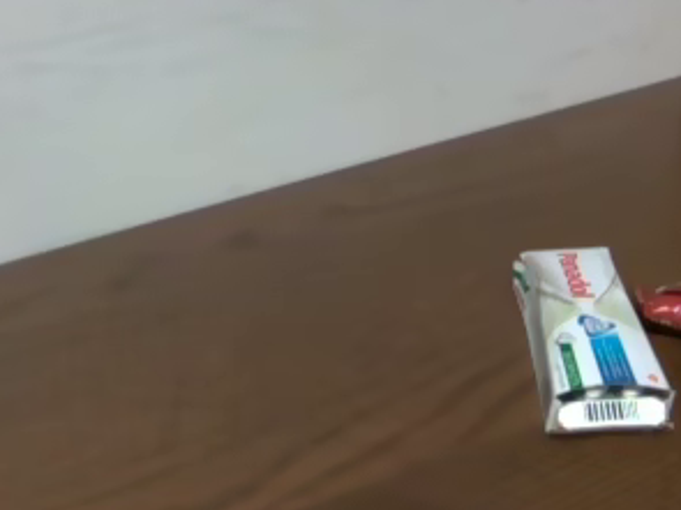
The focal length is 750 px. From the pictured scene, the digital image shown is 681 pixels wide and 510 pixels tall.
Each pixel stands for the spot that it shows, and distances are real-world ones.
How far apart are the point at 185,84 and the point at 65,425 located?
0.945 ft

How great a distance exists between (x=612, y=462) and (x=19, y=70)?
0.470 metres

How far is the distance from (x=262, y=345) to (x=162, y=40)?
262mm

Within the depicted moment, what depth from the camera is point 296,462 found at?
34.6 centimetres

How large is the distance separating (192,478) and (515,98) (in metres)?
0.455

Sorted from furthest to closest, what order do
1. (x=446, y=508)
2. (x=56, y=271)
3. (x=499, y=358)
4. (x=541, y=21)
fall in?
1. (x=541, y=21)
2. (x=56, y=271)
3. (x=499, y=358)
4. (x=446, y=508)

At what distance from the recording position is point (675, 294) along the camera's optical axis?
37.7 cm

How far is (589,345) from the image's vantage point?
343mm

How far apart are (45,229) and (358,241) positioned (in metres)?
0.257

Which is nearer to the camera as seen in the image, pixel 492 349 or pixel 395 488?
pixel 395 488

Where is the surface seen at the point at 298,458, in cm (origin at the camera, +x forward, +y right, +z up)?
(34.9, -1.9, -9.5)

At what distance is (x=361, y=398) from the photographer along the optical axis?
37.8 centimetres

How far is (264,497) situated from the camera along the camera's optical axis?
0.330 meters

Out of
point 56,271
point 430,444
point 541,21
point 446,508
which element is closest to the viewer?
point 446,508

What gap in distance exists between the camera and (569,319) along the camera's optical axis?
1.184 ft

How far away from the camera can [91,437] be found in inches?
15.19

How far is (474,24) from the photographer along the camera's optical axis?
0.624 metres

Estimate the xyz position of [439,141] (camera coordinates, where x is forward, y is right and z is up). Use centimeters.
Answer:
(65.9, 8.7, 9.9)

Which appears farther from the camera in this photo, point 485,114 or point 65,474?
point 485,114

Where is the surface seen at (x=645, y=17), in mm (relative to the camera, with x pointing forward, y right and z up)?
(665, 269, 210)

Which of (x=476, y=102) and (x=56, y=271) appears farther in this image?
(x=476, y=102)

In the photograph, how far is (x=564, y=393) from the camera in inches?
12.82

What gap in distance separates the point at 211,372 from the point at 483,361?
0.151 metres
